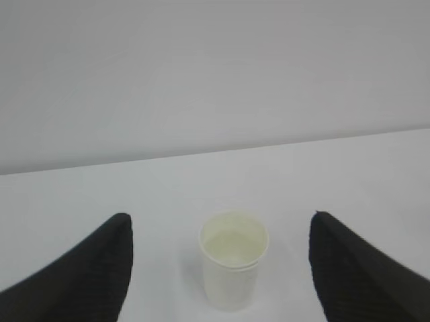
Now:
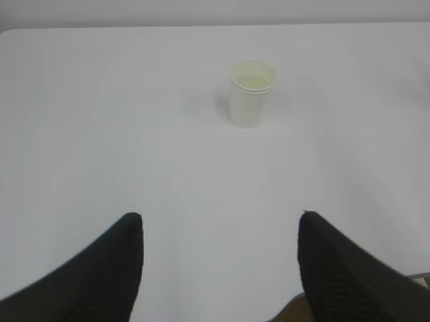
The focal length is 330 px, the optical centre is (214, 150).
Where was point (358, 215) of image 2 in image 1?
out of view
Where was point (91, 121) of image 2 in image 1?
out of view
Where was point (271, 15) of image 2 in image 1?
[244, 137]
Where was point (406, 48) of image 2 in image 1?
[406, 164]
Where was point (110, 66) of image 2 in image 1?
[37, 225]
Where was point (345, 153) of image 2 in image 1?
out of view
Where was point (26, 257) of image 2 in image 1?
out of view
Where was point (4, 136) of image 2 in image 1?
out of view
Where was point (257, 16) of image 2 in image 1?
[228, 140]
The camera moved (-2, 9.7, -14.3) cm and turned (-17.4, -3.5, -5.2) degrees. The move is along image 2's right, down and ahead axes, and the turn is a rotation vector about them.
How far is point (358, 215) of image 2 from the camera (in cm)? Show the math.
In image 1: out of view, so can't triangulate
Estimated depth ≈ 43.9 cm
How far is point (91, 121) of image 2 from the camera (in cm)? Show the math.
In image 1: out of view, so can't triangulate
Estimated depth ≈ 52.2 cm
